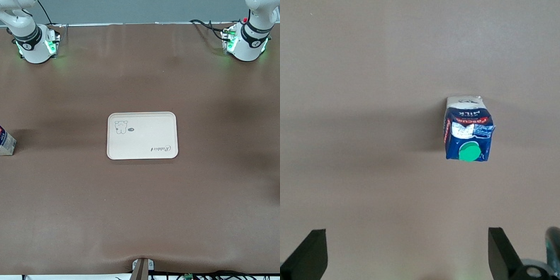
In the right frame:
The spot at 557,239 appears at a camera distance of 163 mm.
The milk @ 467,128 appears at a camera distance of 406 mm.
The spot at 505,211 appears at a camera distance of 658 mm.
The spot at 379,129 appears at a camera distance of 621 mm.
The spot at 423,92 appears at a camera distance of 597 mm.
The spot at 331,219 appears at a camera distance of 682 mm.
